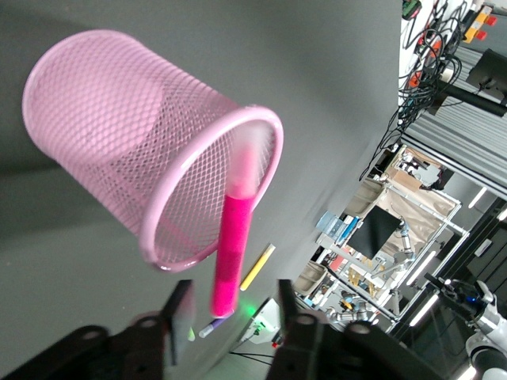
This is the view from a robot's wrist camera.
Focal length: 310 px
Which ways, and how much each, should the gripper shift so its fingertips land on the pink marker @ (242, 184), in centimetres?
0 to the right, then 7 up, then 1 back
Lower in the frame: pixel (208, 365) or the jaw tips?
pixel (208, 365)
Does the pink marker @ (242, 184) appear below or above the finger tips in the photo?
above
